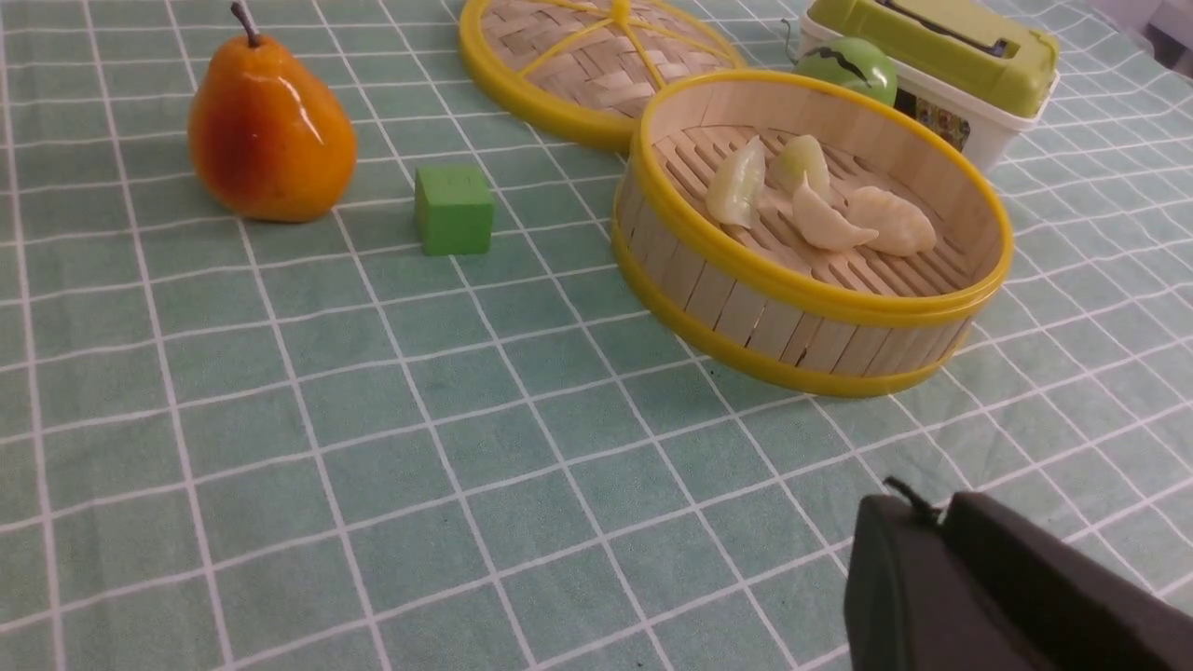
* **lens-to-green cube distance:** 454 mm
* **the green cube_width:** 42 mm
